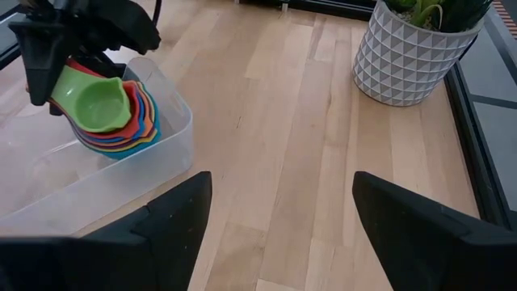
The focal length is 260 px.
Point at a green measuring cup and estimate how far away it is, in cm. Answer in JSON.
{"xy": [90, 96], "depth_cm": 26.7}
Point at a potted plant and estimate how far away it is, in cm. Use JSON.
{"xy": [422, 31], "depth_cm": 31.3}
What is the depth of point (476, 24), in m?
0.320
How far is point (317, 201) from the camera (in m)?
0.309
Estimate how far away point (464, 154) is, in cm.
36.2
